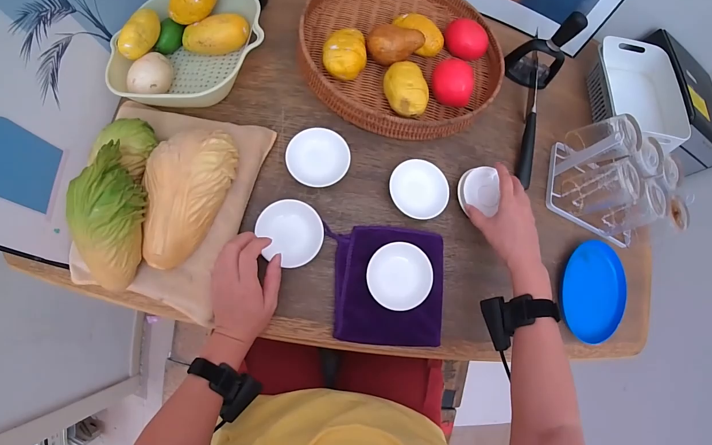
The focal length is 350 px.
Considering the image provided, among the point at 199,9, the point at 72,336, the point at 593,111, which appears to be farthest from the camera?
the point at 72,336

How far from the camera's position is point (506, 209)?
0.420m

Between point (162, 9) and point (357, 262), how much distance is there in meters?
0.504

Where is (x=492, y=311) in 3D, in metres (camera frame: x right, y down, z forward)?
(0.171, 0.110, 0.409)

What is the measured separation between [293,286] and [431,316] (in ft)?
0.615

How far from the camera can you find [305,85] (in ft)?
1.665

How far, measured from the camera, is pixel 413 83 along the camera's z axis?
470 millimetres

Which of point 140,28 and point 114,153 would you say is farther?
point 140,28

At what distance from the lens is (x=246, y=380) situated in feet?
1.299

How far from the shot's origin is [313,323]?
1.460 feet

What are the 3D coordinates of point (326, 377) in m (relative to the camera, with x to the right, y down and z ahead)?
(-0.049, 0.258, 0.550)

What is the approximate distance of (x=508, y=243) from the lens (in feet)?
1.307

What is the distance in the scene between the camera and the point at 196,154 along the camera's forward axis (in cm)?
36.6

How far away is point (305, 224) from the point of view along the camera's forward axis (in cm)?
44.2

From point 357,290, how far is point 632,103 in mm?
639

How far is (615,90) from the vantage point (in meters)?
0.525

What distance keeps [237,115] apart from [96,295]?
0.346 metres

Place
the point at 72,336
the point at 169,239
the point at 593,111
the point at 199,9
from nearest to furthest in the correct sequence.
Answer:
the point at 169,239 < the point at 199,9 < the point at 593,111 < the point at 72,336

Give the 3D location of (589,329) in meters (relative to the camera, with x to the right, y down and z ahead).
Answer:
(0.399, 0.177, 0.486)

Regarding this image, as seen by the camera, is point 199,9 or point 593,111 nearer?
point 199,9

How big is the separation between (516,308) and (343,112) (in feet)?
1.150

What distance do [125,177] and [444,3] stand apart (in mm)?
616

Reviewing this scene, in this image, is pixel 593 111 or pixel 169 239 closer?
pixel 169 239
